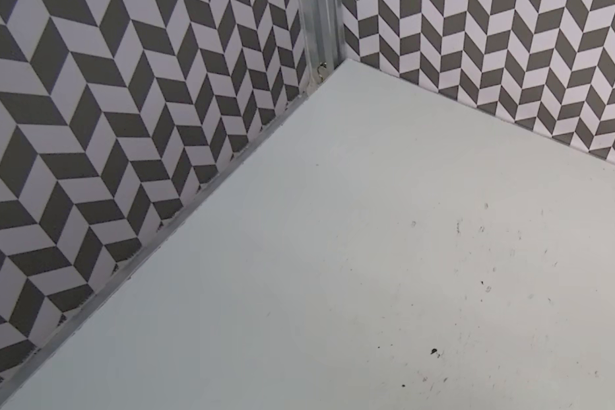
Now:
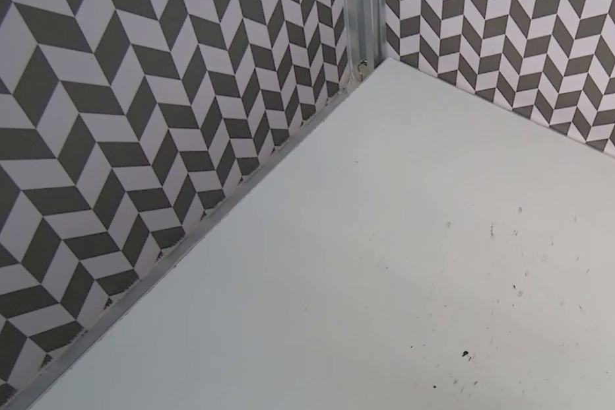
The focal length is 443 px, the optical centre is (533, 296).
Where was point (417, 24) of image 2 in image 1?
[376, 25]
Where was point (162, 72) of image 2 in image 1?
[106, 80]
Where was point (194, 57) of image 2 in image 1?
[141, 63]
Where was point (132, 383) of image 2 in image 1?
[88, 400]
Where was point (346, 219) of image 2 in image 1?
[309, 223]
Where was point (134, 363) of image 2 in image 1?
[90, 379]
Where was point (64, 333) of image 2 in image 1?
[15, 352]
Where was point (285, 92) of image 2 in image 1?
[241, 97]
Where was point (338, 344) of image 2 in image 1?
[304, 349]
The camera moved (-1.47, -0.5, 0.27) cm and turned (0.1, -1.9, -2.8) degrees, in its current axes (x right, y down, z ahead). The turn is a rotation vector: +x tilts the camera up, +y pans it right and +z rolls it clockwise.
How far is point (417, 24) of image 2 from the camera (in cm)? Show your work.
Match in image 1: (376, 25)
Lens distortion: small, but non-square pixels can throw off triangulation
Depth ≈ 52.0 cm
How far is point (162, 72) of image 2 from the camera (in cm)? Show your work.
Match in image 1: (106, 80)
Lens distortion: small, but non-square pixels can throw off triangulation
Depth ≈ 31.2 cm
